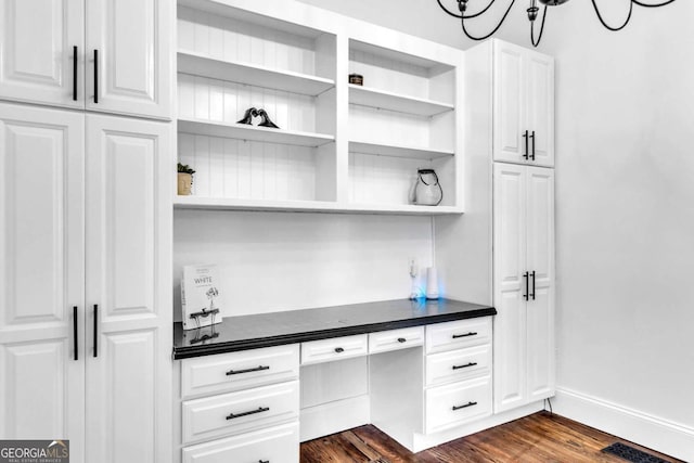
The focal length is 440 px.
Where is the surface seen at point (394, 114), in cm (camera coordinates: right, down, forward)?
(33, -83, 311)

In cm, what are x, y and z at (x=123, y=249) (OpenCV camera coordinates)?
(-91, 7, 179)

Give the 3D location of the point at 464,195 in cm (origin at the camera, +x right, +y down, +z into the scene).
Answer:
(81, -25, 303)

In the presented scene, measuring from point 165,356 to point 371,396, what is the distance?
5.19 ft

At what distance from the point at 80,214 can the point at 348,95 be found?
1.64 metres

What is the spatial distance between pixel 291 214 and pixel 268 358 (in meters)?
0.96

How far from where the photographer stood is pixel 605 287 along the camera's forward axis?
9.43 feet

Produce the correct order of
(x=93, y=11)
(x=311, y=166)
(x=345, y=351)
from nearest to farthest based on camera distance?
(x=93, y=11), (x=345, y=351), (x=311, y=166)

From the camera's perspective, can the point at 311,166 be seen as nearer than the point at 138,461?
No

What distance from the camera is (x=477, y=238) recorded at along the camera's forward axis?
2.95 meters

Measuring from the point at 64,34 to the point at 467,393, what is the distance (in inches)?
108

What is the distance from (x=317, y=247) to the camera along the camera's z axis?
2807 mm

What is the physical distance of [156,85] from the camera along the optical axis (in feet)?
6.17

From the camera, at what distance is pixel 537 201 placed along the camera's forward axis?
305 cm

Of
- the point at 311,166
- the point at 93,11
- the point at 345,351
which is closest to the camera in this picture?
the point at 93,11

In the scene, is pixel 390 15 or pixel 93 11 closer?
pixel 93 11

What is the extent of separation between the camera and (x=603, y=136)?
2.89 metres

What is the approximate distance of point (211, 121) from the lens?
2178 millimetres

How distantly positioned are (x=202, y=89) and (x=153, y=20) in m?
0.57

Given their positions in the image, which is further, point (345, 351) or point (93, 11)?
point (345, 351)

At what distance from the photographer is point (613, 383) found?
283 cm

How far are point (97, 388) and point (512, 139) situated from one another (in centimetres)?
269

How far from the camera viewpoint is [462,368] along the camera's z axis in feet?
8.89
